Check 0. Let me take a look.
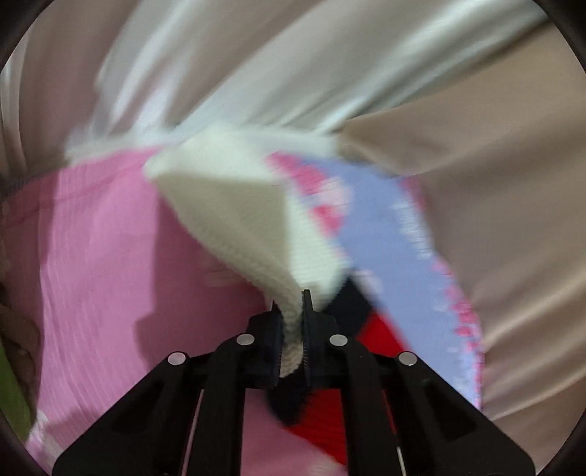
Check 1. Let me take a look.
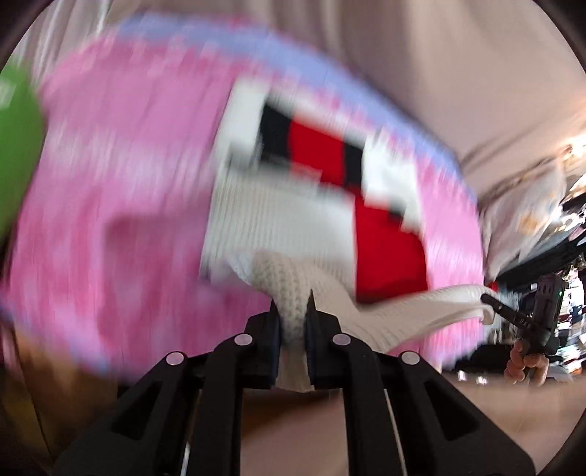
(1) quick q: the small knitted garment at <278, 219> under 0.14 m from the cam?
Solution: no
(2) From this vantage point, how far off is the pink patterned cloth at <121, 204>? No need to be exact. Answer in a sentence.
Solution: That's 0.20 m.
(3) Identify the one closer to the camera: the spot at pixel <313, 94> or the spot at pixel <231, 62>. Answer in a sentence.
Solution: That's the spot at pixel <231, 62>.
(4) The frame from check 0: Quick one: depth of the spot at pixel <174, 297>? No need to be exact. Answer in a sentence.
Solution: I'd say 0.11 m.
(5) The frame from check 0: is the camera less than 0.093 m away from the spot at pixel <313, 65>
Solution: no
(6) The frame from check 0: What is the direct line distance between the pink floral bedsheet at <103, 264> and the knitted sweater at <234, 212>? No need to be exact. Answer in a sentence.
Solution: That's roughly 0.09 m.
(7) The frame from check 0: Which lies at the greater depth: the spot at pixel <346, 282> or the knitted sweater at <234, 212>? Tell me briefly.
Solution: Looks like the spot at pixel <346, 282>.
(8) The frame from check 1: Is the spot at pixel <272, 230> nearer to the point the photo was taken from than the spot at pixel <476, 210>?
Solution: yes
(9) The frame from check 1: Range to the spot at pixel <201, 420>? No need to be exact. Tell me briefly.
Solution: Roughly 0.04 m from the viewpoint.
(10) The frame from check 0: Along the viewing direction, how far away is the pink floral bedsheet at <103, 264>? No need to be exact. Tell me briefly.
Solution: 0.10 m from the camera.
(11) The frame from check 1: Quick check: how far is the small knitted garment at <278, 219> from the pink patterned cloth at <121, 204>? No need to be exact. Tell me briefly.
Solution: Straight line: 0.20 m.
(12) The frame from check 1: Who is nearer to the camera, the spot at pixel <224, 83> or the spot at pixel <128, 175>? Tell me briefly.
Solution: Going with the spot at pixel <128, 175>.
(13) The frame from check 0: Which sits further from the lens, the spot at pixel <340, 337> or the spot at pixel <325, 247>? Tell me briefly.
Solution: Looks like the spot at pixel <325, 247>.
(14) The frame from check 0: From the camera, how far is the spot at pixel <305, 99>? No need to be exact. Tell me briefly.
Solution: About 0.19 m from the camera.
